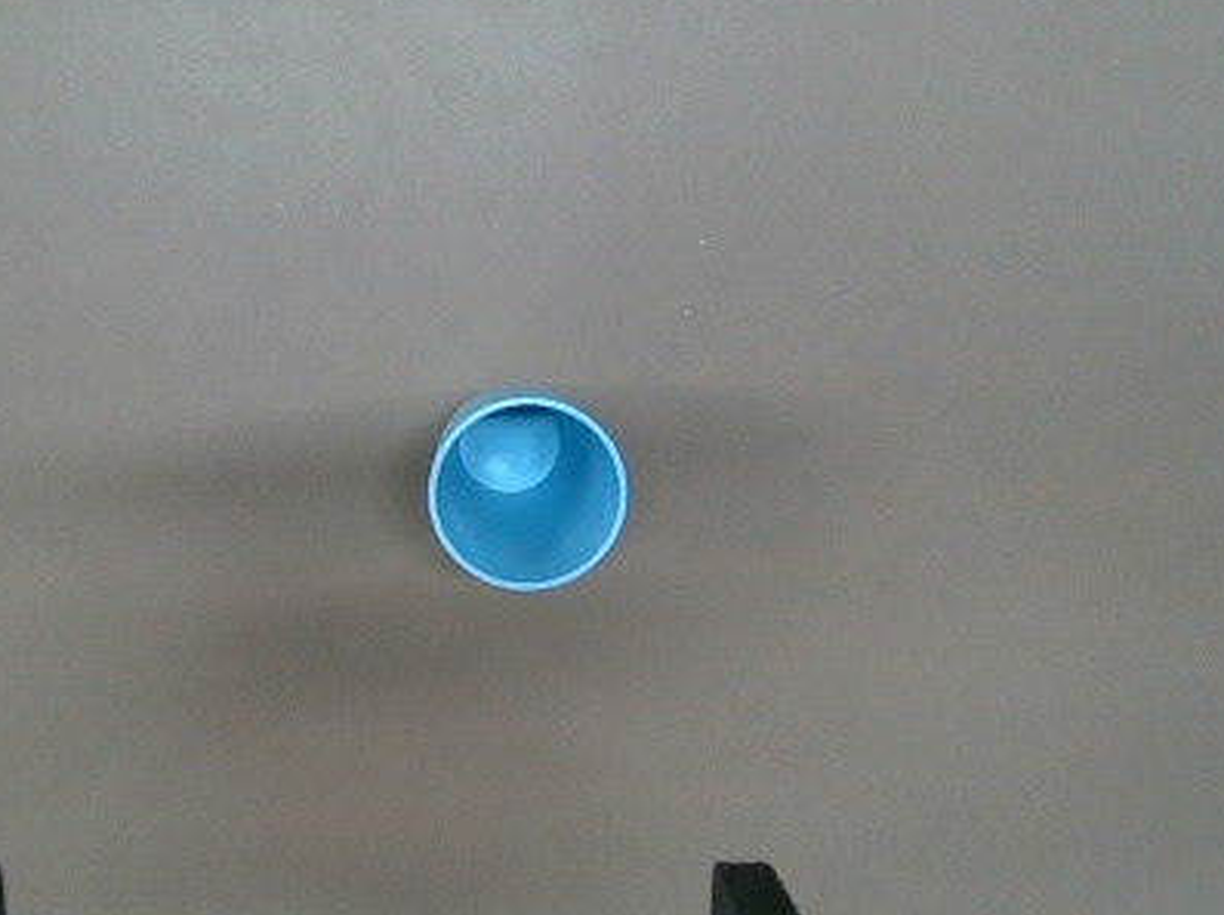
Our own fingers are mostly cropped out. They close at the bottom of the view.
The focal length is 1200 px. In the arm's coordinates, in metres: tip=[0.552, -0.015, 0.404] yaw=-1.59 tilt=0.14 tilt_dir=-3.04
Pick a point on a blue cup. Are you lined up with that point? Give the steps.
Blue cup: at (528, 479)
Spot straight below the gripper: (401, 378)
Offset right in the image ≈ 0.060 m
Offset up in the image ≈ -0.049 m
Image right, in the arm's axes = (cos(yaw), sin(yaw)) = (cos(-1.59), sin(-1.59)) = (-0.019, -1.000)
Image up, in the arm's axes = (-sin(yaw), cos(yaw)) = (1.000, -0.019)
Move = offset right · image right + offset up · image up = 0.060 · (-0.019, -1.000) + (-0.049) · (1.000, -0.019) = (-0.050, -0.059) m
Goal = tip + move = (0.552, -0.015) + (-0.050, -0.059) = (0.502, -0.074) m
Length of the move = √((-0.050)² + (-0.059)²) = 0.077 m
Lined up (within 0.02 m)? 0.077 ≥ 0.02, so no
